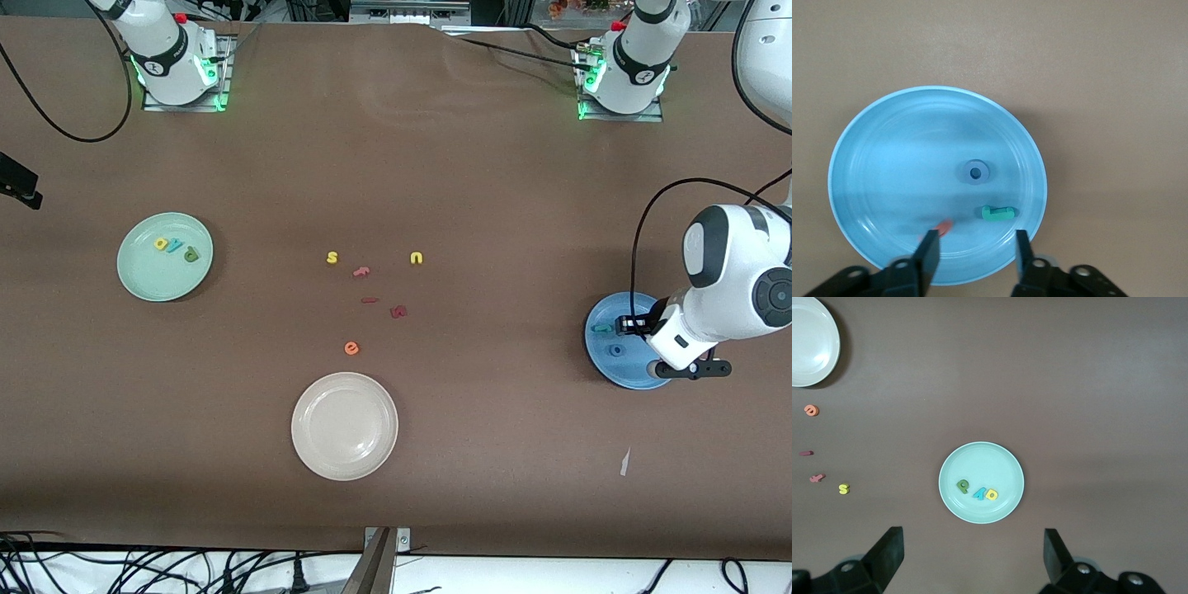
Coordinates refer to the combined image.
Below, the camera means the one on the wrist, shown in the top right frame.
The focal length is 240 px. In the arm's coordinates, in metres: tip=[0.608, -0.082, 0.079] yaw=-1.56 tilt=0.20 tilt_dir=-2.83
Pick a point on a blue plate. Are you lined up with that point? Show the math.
Blue plate: at (885, 160)
Where the gripper would land: (976, 190)
Gap right in the image ≈ -0.086 m
Gap up in the image ≈ 0.036 m
Image right, in the arm's axes = (cos(yaw), sin(yaw)) = (cos(-1.56), sin(-1.56)) = (0.011, -1.000)
Image up, in the arm's axes = (-sin(yaw), cos(yaw)) = (1.000, 0.011)
Move = gap right × image right + gap up × image up = -0.086 × (0.011, -1.000) + 0.036 × (1.000, 0.011) = (0.035, 0.086) m
Target = tip + move = (0.608, -0.082) + (0.035, 0.086) = (0.643, 0.004) m
Length of the move = √(0.035² + 0.086²) = 0.093 m
Lined up (within 0.02 m)? 0.093 ≥ 0.02, so no
